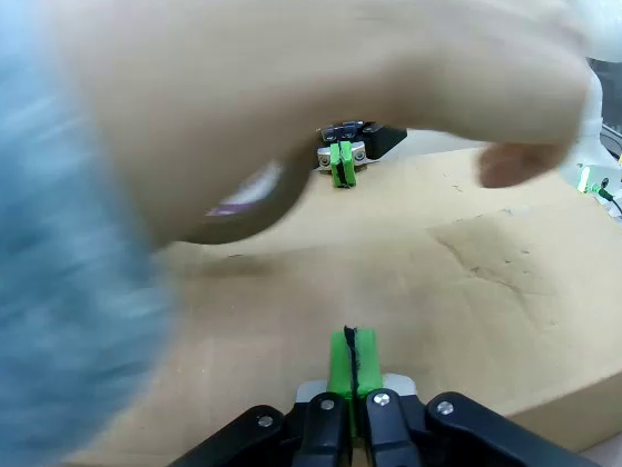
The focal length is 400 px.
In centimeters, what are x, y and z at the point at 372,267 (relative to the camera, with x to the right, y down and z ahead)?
(3.4, 1.9, 22.4)

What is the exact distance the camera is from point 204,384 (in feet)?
0.564

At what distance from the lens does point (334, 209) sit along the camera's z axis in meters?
0.280

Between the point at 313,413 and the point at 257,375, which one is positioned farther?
the point at 257,375

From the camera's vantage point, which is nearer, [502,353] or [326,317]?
[502,353]

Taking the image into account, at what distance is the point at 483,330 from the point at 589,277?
7.7 centimetres

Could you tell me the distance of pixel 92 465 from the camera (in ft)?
0.457

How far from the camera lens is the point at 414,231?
0.245 m

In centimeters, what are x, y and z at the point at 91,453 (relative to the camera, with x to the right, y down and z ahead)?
(-9.9, 9.7, 14.3)

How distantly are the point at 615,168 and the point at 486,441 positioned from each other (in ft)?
2.597

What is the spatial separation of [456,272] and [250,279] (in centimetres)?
11.6

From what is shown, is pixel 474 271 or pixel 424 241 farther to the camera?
pixel 424 241

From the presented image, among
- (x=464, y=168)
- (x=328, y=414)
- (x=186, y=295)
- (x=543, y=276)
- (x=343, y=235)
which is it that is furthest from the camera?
(x=464, y=168)

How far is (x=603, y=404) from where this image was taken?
5.99 inches

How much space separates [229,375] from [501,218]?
0.190 m

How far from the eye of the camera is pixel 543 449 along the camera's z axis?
7.3 cm

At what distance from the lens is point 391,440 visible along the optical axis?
3.52 inches

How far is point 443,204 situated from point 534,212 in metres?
0.064

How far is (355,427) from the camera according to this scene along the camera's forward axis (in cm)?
11.0

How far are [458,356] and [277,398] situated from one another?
0.266 ft

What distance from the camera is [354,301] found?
203 millimetres

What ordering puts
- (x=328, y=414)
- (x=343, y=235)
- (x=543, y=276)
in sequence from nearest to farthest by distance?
(x=328, y=414) → (x=543, y=276) → (x=343, y=235)

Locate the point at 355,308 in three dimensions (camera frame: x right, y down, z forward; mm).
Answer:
(22, 38, 199)
